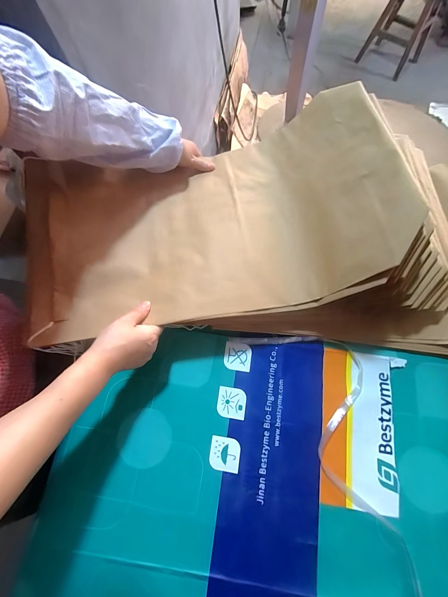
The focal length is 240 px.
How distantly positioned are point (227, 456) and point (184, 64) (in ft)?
3.496

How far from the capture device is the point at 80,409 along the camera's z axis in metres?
0.304

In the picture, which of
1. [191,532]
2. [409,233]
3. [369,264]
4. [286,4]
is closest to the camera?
[409,233]

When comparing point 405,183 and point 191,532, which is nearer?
point 405,183

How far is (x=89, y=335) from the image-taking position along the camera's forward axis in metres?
0.383

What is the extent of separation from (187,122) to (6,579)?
178.2 centimetres

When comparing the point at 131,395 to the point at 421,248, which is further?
the point at 131,395

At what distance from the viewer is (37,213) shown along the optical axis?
16.60 inches

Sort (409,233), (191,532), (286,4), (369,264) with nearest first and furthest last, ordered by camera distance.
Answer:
(409,233)
(369,264)
(191,532)
(286,4)

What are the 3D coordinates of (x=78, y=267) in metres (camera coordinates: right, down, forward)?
(-0.251, -0.053, 0.416)

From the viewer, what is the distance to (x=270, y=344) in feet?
1.494

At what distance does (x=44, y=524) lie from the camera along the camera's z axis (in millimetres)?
385

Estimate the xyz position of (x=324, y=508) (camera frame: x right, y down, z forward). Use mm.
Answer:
(159, 334, 383)

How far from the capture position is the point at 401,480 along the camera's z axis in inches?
15.52

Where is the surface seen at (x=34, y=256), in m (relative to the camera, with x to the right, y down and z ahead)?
(-0.328, -0.074, 0.418)

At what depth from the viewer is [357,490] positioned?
384 millimetres

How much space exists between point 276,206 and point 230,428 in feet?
1.343

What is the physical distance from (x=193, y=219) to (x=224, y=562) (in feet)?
1.846

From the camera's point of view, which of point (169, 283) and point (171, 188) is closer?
point (169, 283)

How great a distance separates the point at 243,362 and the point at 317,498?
0.788 feet

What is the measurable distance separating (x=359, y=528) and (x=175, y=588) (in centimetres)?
29.2

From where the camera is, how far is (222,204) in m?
0.467

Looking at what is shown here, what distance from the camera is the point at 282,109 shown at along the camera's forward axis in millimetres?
1483
